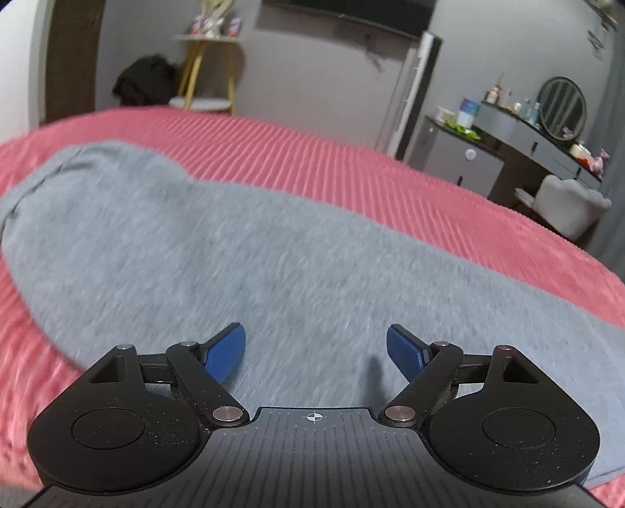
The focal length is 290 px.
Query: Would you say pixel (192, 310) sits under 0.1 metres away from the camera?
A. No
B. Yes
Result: A.
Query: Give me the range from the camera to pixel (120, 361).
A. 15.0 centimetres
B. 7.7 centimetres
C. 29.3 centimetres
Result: B.
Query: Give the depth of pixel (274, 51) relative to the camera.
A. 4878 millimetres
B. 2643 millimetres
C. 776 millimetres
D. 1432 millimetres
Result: D.
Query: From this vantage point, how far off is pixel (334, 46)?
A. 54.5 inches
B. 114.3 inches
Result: A.
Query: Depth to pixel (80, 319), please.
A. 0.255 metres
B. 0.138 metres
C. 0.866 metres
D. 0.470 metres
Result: B.
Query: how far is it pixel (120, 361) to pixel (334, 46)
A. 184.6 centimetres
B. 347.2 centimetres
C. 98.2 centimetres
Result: A.
